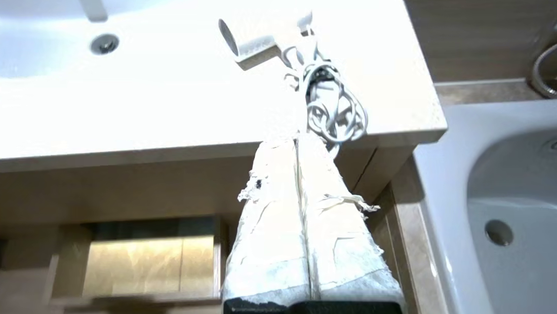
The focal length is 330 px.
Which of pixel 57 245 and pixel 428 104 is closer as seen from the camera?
pixel 428 104

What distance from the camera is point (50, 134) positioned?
402 mm

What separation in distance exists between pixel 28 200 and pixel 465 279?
76.2cm

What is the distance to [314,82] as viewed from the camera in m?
0.41

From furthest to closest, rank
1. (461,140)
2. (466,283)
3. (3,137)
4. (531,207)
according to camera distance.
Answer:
(531,207) > (461,140) > (466,283) > (3,137)

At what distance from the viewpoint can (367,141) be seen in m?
0.42

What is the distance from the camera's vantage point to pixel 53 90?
0.44 meters

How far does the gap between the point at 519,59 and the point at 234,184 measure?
0.68 m

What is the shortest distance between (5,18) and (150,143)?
0.56m

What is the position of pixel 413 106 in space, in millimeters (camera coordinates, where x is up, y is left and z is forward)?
(64, -173, 427)

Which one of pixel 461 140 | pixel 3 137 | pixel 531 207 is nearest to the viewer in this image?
pixel 3 137

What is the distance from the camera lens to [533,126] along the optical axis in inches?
28.34

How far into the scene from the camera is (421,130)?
0.42 meters

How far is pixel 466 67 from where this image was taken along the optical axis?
734 mm

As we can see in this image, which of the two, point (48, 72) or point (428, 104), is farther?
point (48, 72)

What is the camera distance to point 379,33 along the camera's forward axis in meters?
0.48

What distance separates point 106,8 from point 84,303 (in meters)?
0.66

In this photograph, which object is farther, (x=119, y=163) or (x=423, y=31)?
(x=423, y=31)

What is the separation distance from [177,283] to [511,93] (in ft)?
3.56

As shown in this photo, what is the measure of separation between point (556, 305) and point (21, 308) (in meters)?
1.35

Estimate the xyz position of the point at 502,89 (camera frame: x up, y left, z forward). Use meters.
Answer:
(0.155, -0.516, 0.773)

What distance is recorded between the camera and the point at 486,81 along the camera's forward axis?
781 millimetres

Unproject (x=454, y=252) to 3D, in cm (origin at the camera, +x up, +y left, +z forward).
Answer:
(-16.3, -30.1, 56.7)
